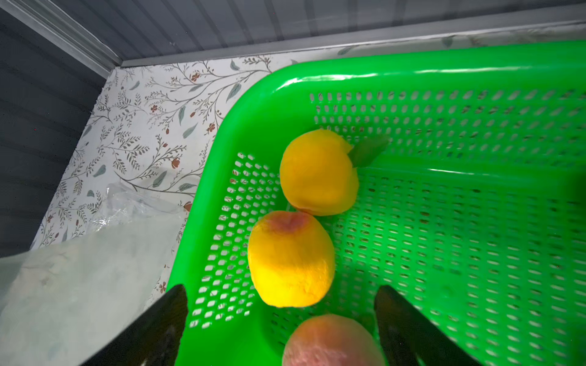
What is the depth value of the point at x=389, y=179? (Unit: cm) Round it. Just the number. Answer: 20
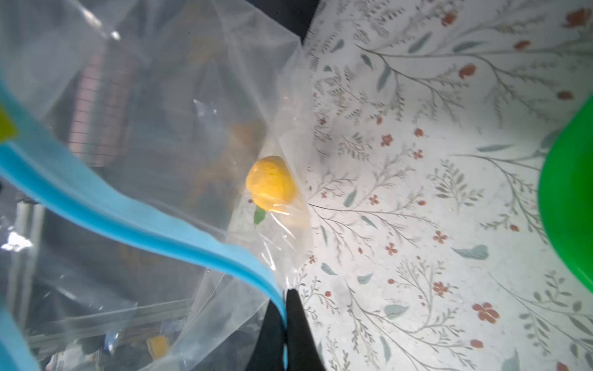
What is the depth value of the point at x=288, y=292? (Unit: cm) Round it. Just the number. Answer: 9
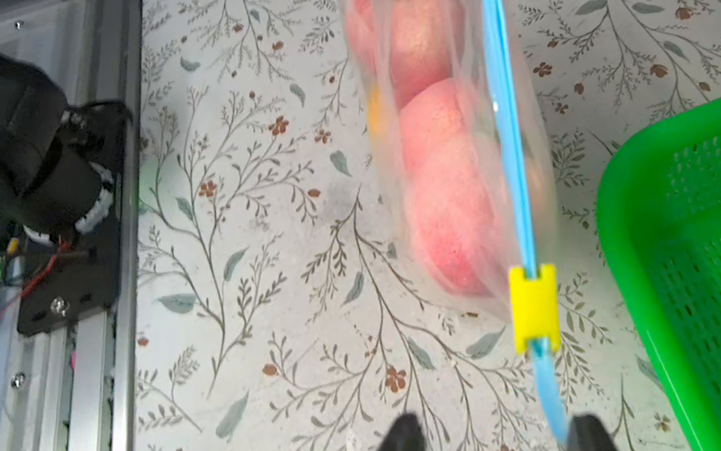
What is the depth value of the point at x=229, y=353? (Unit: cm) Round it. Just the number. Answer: 47
